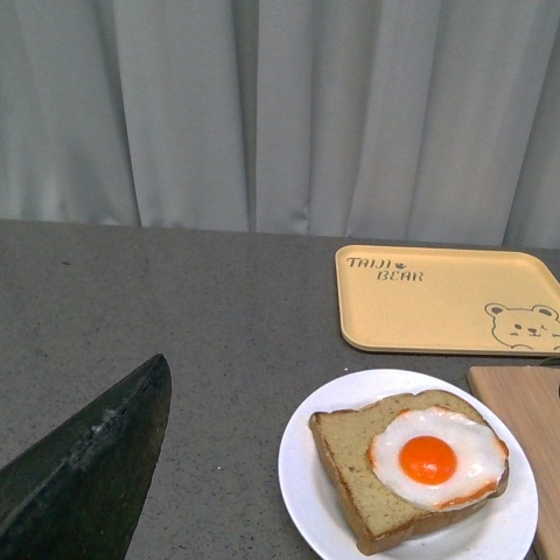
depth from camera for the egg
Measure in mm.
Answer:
328 mm.
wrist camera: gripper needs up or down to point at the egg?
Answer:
Down.
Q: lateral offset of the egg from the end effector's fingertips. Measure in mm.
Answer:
Right 77 mm.
